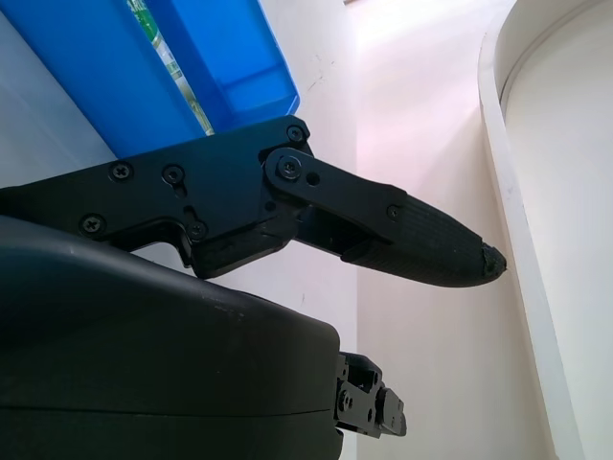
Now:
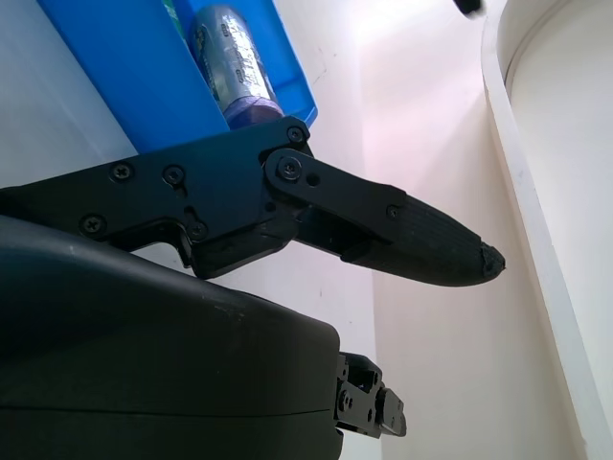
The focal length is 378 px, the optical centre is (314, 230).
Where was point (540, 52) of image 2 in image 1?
[537, 69]
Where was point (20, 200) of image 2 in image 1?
on the gripper
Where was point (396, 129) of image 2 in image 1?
[391, 138]
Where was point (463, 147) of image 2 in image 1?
[456, 159]
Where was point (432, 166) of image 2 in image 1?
[425, 176]
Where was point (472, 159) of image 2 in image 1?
[465, 172]
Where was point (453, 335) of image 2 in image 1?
[436, 347]
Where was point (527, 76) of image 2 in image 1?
[522, 92]
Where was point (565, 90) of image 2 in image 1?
[559, 109]
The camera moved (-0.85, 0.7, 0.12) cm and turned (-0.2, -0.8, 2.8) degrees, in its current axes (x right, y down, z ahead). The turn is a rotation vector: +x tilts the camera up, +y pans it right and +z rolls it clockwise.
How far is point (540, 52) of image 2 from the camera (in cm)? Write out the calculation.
Same point in image 1: (537, 69)
Lens distortion: small
Corrected for the turn = (537, 69) rotated by (0.2, 0.8, -2.8) degrees = (536, 55)
Shift in x = 536 - 540 = -4 px, too small to triangulate
Estimated depth ~ 73.4 cm
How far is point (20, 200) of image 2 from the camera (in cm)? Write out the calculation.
Same point in image 1: it moves with the camera, so can't triangulate
Estimated depth ~ 6.6 cm
